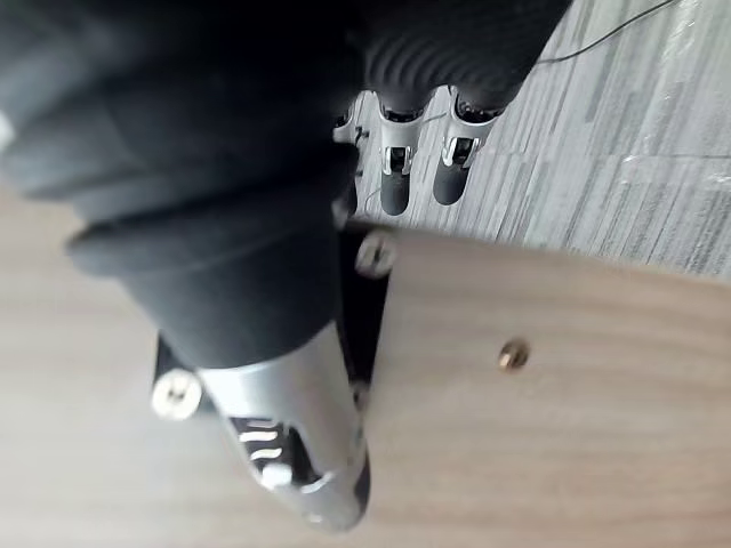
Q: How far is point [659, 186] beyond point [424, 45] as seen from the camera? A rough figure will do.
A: ~0.65 m
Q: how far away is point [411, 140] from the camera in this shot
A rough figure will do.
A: ~0.18 m
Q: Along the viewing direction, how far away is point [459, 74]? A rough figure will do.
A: ~0.07 m
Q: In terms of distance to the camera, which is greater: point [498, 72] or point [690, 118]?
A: point [690, 118]
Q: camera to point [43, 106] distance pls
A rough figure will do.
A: ~0.04 m
